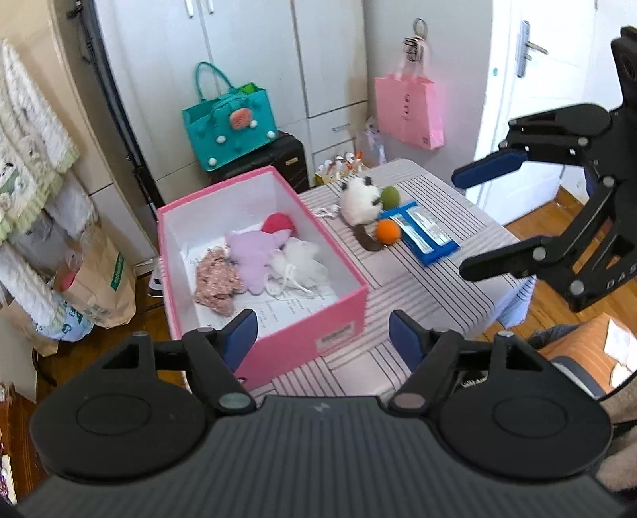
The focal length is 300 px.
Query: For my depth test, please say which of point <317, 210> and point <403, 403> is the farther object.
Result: Point <317, 210>
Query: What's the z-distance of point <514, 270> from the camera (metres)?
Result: 0.129 m
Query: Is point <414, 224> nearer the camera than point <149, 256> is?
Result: Yes
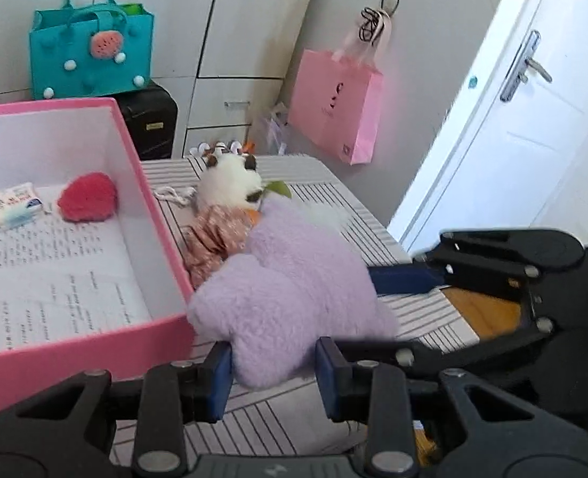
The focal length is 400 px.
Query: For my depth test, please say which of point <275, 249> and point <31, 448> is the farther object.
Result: Point <275, 249>
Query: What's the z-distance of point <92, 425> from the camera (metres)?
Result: 0.068 m
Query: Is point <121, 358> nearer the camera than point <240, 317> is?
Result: No
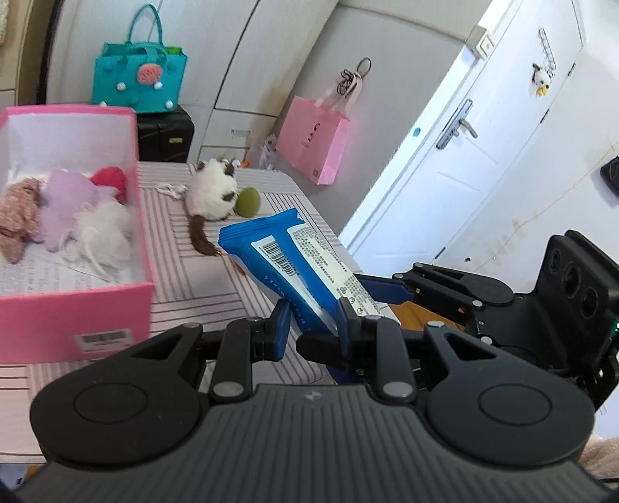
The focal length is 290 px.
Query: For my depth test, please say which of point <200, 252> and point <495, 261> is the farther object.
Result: Point <495, 261>
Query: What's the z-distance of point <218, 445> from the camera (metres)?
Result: 0.040 m
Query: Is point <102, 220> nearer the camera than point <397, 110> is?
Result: Yes
